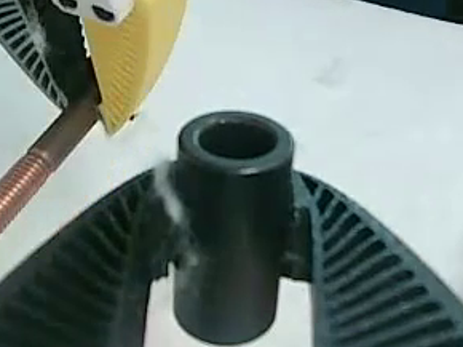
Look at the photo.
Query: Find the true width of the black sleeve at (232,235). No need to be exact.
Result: 2 centimetres.
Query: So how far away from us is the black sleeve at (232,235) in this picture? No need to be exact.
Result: 12 centimetres.
